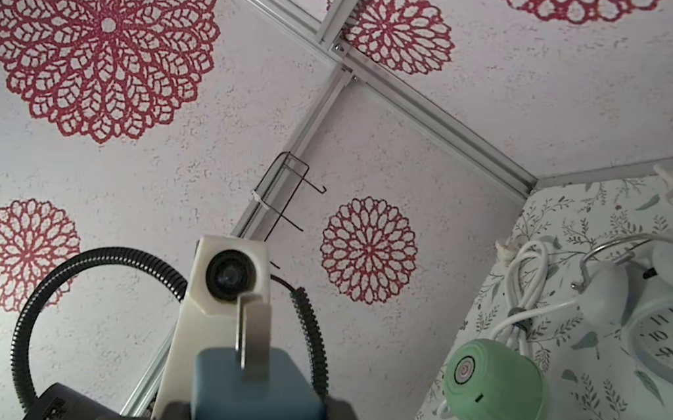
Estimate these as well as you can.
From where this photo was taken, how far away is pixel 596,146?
Pixel 596,146 sits about 67.2cm away.

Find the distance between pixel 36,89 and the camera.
About 64.8cm from the camera.

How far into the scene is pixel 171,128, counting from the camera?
Roughly 70.7cm.

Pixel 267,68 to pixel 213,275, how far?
Roughly 63.5cm.

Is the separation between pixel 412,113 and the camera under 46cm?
no

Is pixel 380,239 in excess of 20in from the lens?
yes

